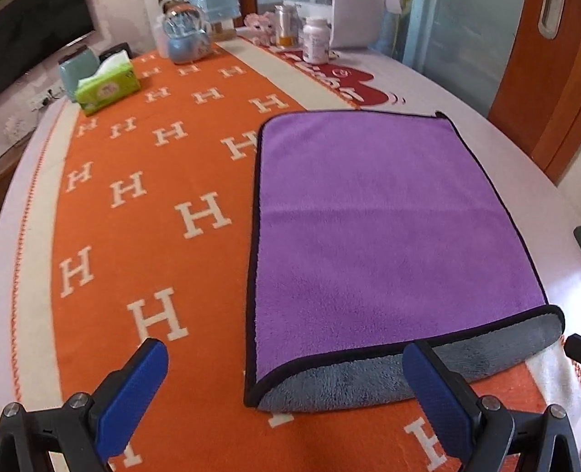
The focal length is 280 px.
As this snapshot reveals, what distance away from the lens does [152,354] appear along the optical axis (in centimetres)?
9.0

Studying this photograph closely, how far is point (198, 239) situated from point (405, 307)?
18.6cm

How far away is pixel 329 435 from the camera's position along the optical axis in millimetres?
152

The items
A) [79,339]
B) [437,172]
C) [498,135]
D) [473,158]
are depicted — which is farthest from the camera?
[498,135]

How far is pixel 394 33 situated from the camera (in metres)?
0.530

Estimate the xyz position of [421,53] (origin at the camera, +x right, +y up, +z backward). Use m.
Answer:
(0.378, 0.535, -0.619)

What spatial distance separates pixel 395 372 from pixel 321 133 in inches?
10.68

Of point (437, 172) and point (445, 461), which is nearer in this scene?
point (445, 461)

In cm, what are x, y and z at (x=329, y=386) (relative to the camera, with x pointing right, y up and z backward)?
(2.6, -9.4, -15.8)

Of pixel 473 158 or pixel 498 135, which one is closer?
pixel 473 158

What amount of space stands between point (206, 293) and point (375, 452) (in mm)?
176

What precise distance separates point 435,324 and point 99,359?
0.277 m

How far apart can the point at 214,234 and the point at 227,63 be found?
0.460 m

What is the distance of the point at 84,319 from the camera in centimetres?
19.8

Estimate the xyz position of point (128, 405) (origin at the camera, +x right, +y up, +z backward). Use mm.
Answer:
(-52, -53, -67)

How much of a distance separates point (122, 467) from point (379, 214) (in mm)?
311

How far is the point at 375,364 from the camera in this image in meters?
0.166

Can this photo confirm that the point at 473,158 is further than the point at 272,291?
Yes

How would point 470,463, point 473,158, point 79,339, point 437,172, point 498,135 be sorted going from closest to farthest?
point 470,463, point 79,339, point 437,172, point 473,158, point 498,135

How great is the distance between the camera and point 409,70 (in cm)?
50.7

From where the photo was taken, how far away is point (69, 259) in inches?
9.30

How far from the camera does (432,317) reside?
19.4cm

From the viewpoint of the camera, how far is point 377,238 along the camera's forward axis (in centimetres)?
23.8
